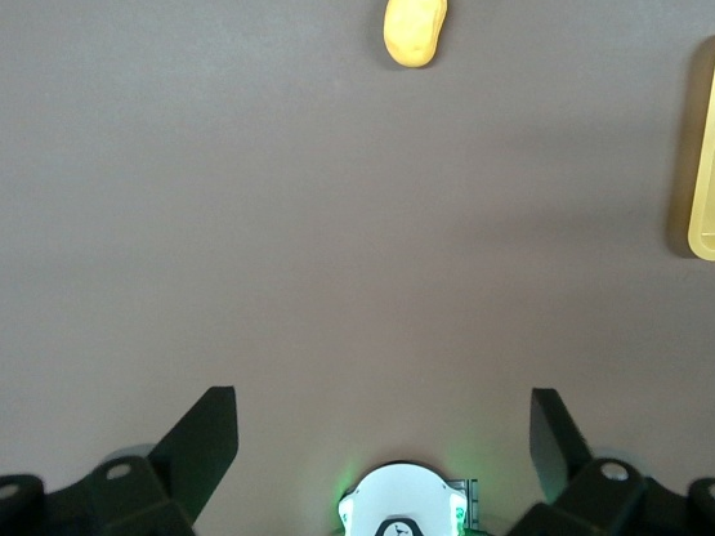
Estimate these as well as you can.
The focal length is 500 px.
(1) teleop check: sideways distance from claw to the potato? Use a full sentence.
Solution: The lateral shift required before the jaws line up with the potato is 1.0 cm right.
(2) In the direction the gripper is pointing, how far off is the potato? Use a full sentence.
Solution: Projected onto the approach axis, the distance from the fingertips to the potato comes to 34.7 cm.
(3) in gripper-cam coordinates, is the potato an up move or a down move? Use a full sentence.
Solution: In the camera picture, the vertical way to aim at the potato is up.
